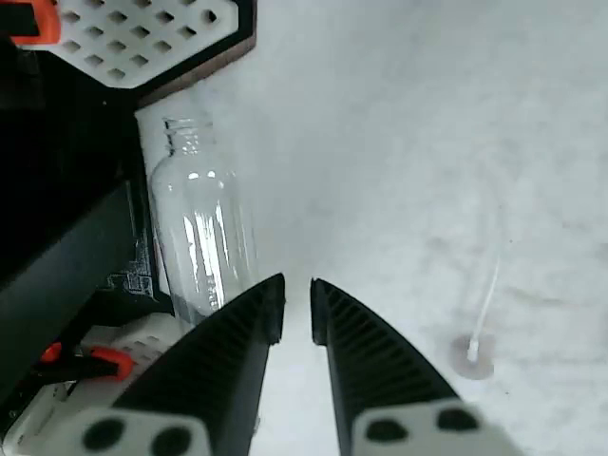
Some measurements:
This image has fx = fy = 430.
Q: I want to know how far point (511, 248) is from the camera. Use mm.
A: 215
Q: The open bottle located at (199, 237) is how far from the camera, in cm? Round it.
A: 23
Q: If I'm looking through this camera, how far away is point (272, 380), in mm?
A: 269
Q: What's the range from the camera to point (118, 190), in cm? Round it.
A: 21
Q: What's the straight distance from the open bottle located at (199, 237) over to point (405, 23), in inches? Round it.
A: 6
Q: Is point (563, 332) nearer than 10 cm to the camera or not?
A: no
